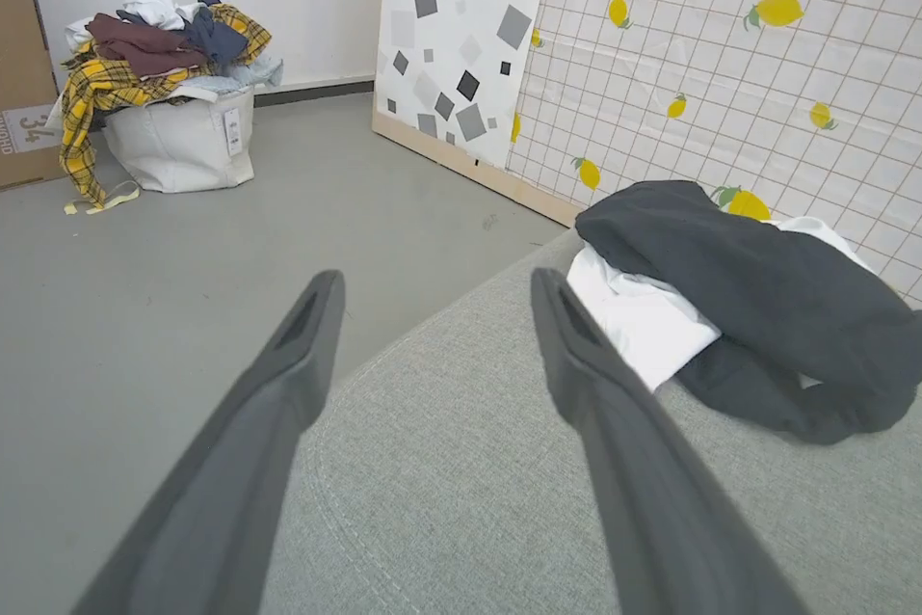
Measured from the camera, the farther of the garment located at (811,319) and the white fabric located at (165,139) is the white fabric.
Physically, the white fabric located at (165,139) is about 34 centimeters in length.
